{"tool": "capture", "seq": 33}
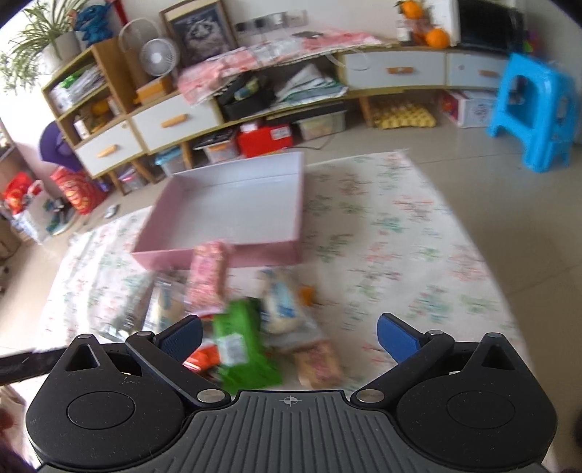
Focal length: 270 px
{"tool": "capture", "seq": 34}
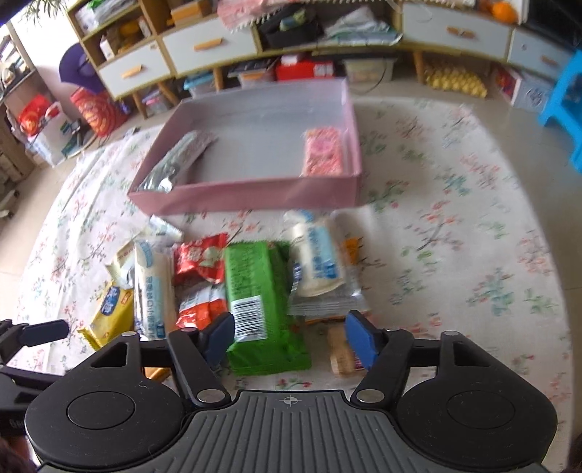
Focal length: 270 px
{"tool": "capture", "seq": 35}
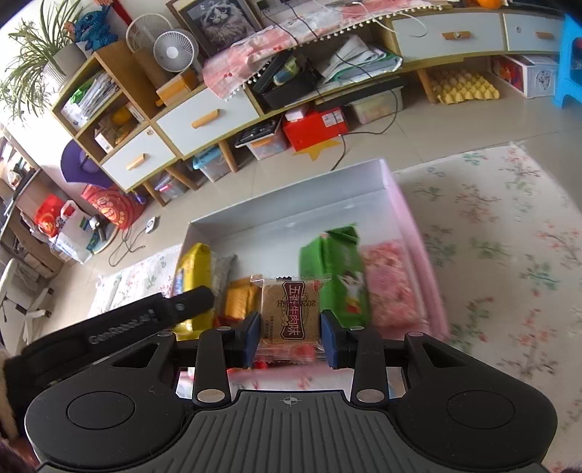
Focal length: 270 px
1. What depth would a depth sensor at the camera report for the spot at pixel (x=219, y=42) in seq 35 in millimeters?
About 816 mm
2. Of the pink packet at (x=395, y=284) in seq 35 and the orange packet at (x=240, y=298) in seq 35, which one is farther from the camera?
The orange packet
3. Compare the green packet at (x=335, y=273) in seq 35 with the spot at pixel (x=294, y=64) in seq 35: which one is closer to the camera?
The green packet at (x=335, y=273) in seq 35
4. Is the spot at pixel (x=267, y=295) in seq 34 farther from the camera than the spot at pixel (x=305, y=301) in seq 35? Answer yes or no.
Yes
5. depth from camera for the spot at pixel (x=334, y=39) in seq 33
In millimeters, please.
About 789 mm
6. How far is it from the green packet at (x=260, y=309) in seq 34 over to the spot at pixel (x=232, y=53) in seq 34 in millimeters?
About 1037 mm
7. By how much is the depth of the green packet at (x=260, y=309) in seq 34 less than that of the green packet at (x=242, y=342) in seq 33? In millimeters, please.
63 mm
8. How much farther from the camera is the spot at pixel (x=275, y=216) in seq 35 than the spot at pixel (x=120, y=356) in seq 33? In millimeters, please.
246 mm
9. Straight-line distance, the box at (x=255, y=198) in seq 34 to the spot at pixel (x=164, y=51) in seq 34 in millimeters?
About 1026 mm
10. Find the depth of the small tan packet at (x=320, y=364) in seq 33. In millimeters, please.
About 232 mm
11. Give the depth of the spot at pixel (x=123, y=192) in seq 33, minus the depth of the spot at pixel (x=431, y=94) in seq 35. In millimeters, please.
429 mm
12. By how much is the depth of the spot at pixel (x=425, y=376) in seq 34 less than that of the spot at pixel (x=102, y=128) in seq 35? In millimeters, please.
722 mm
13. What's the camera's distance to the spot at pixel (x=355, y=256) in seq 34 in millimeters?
About 224 mm
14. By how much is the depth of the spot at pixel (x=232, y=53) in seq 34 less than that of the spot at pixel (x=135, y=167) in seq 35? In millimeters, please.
180 mm
